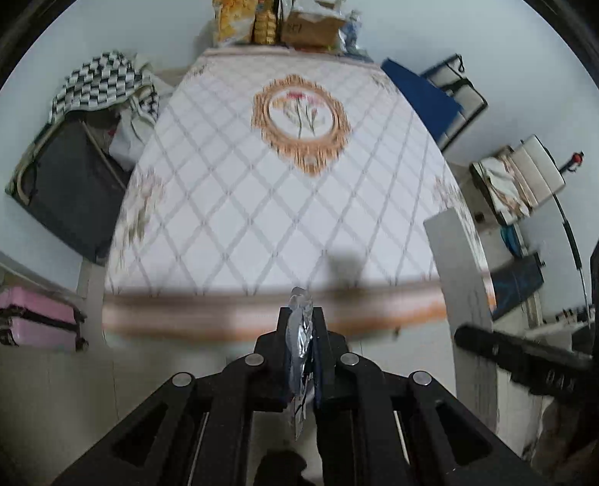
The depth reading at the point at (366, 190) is 40.8 centimeters.
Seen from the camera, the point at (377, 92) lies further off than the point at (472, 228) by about 17.7 centimeters.
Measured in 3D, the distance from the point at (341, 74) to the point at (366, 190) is 50.1 centimeters.
